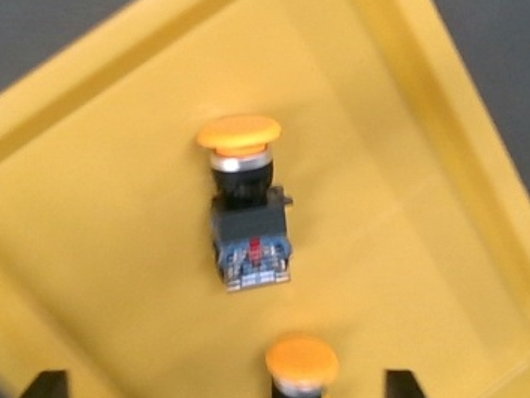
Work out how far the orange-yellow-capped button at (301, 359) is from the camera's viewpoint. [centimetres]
31.6 cm
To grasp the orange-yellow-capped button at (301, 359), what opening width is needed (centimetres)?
4.0 cm
